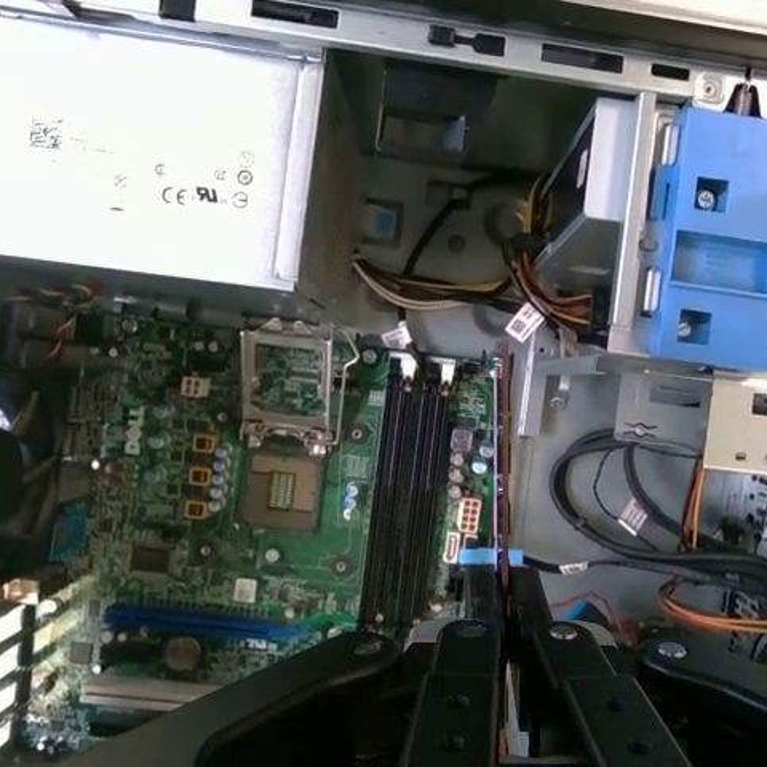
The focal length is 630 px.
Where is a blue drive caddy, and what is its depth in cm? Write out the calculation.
Position in the image: (723, 224)
Endpoints: (700, 361), (733, 115)
Span in pixels = sqrt((733 - 700)^2 + (361 - 115)^2) = 248 px
Real span: about 8.0 cm
Distance = focal length * real span / span in pixels = 630 * 8.0 / 248 = 20.3 cm
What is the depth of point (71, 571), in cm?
34.4
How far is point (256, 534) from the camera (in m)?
0.349
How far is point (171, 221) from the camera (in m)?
0.205
